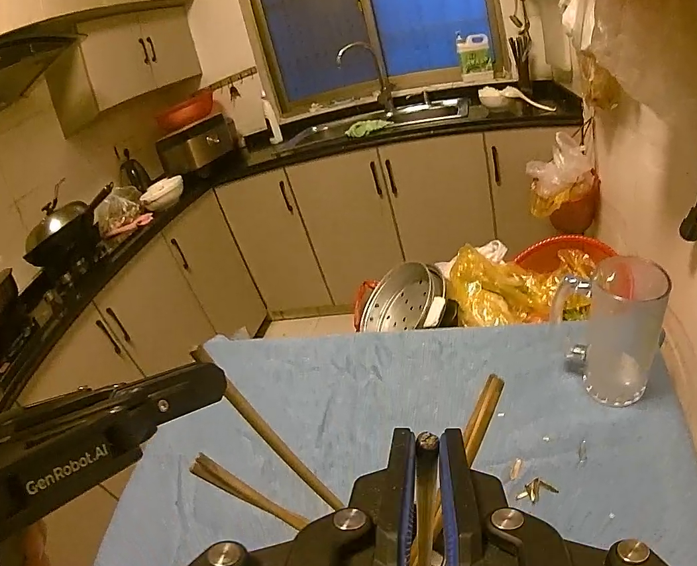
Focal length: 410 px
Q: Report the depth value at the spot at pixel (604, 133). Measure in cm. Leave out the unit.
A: 87.8
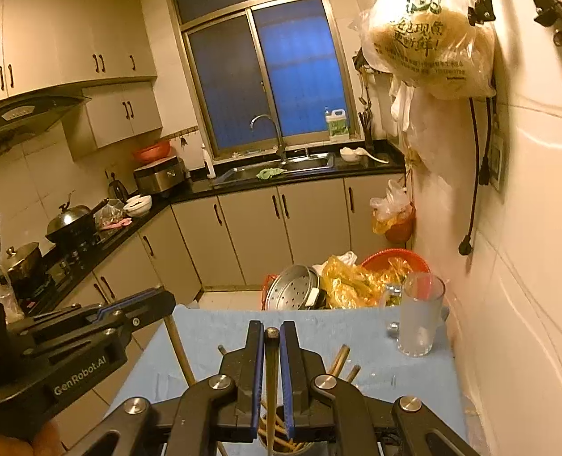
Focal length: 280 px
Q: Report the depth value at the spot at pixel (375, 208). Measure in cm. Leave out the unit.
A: 125.8
